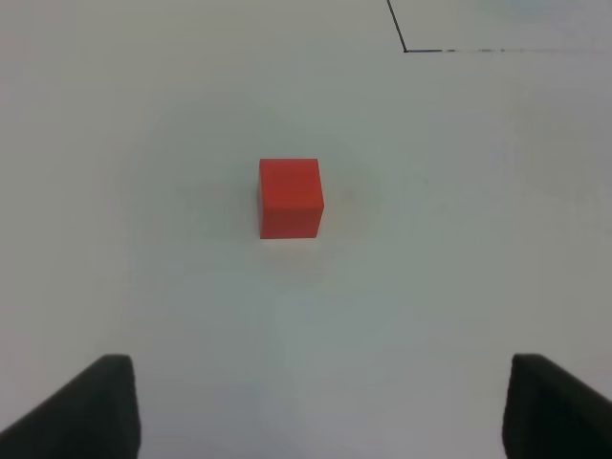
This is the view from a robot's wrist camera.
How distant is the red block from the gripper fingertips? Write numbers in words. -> Two hundred sixty-three millimetres.
